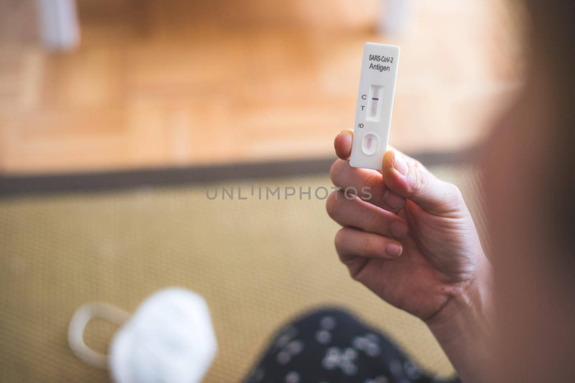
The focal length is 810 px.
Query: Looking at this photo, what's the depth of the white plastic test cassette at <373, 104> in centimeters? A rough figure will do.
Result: 44 cm
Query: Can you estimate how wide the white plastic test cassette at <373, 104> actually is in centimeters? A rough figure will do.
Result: 2 cm
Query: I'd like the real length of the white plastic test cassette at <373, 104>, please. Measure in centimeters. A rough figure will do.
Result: 7 cm
